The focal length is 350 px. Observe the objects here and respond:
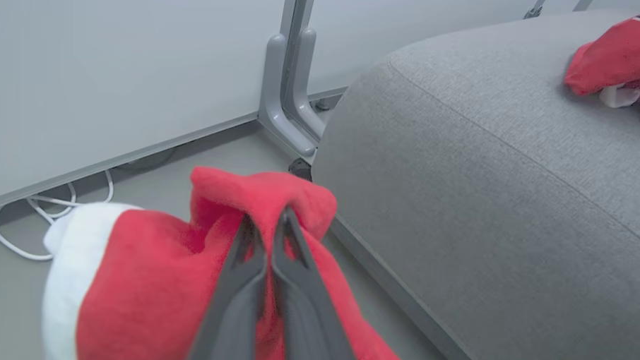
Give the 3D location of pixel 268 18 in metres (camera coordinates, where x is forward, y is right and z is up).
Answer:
(0.598, -0.090, 0.282)

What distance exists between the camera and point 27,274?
457 mm

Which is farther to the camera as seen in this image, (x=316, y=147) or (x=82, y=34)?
(x=316, y=147)

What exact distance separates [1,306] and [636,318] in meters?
0.71

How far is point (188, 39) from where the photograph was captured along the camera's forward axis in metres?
0.52

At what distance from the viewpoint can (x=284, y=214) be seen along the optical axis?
9.3 centimetres

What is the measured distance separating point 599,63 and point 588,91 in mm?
26

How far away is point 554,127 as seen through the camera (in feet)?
1.14

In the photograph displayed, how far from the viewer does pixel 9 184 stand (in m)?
0.45

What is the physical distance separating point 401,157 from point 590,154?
16.5cm

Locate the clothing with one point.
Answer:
(144, 316)

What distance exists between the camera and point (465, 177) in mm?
359

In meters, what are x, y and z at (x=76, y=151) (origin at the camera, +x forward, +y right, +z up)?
(0.496, -0.380, 0.046)

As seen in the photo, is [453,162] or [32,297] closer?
[453,162]

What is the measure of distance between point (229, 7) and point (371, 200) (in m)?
0.37

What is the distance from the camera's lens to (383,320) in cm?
55.0

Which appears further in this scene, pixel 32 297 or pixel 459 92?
pixel 32 297

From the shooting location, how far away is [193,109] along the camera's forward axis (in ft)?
2.00
